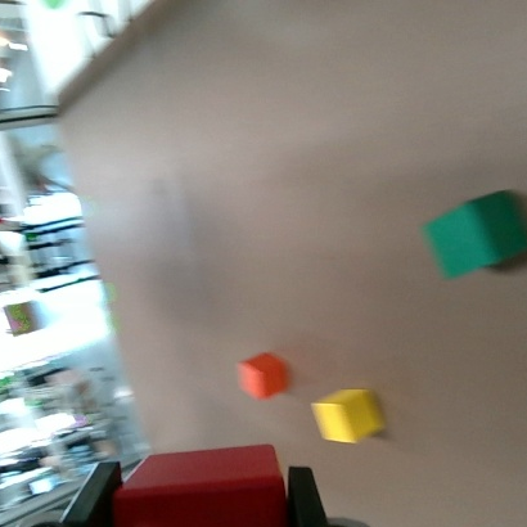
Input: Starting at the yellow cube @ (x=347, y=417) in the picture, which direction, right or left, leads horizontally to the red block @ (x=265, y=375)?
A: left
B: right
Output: A: left
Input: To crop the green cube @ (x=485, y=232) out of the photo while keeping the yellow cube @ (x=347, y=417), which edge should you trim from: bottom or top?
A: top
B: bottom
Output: A: top
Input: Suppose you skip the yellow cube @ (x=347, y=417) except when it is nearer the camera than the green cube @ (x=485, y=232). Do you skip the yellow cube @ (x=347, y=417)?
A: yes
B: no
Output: A: yes
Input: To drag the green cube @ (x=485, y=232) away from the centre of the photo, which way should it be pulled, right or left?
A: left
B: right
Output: B: right
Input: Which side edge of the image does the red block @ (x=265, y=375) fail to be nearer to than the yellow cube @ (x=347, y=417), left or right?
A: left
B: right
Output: B: right
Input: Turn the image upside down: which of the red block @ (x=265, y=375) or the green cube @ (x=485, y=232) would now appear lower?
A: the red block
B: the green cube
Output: B: the green cube
